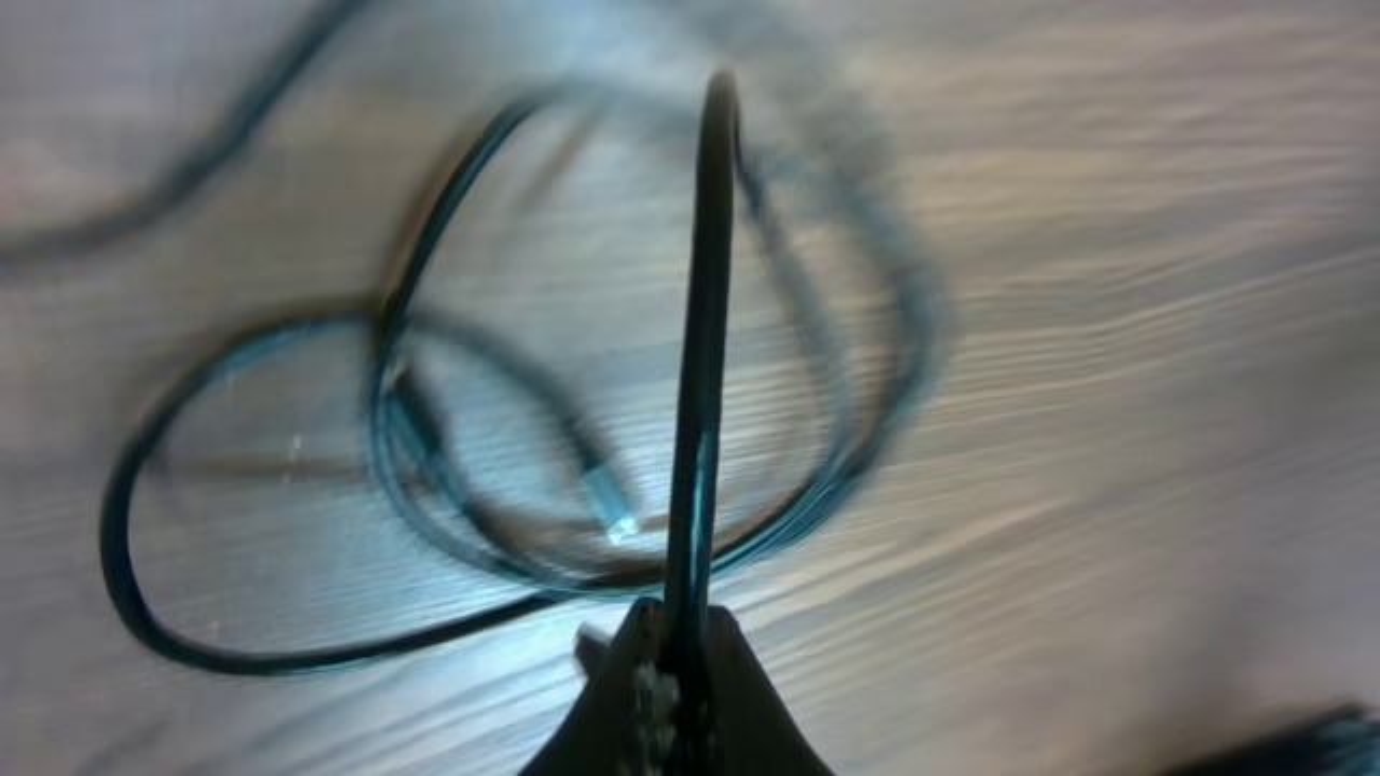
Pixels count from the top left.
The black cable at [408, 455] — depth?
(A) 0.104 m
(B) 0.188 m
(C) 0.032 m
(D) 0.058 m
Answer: B
